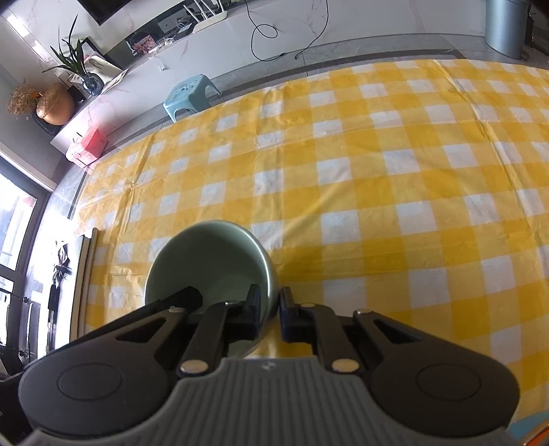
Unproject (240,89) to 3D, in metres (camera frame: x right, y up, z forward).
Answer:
(-0.143, 0.666, 1.072)

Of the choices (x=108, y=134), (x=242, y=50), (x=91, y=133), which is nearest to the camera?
(x=242, y=50)

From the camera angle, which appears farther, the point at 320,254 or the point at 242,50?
the point at 242,50

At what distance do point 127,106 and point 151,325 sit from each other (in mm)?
1717

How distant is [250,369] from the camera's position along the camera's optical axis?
55 millimetres

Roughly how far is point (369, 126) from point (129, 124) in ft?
5.476

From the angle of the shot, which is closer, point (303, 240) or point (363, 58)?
point (303, 240)

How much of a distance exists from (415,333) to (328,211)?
14.9 centimetres

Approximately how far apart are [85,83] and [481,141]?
194.1 centimetres

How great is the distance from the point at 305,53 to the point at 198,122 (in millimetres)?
1038

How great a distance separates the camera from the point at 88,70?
1.115 m

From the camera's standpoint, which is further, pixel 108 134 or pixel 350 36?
pixel 108 134

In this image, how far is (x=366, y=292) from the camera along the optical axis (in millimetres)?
170

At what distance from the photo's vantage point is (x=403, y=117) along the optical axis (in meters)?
0.218

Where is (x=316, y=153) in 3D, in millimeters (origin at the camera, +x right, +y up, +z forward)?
(44, 74, 236)

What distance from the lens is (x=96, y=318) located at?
0.839 ft

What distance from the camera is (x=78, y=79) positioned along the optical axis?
3.727ft

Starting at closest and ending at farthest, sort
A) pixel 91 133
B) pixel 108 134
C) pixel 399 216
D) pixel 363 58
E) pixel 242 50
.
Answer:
pixel 399 216
pixel 363 58
pixel 242 50
pixel 91 133
pixel 108 134

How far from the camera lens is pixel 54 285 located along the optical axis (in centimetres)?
28.0

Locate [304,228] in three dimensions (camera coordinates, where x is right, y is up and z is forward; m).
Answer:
(0.028, 0.003, 0.208)

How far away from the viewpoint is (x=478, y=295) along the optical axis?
13.5 centimetres

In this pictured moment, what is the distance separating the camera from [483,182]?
0.162m

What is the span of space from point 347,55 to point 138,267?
3.910 ft
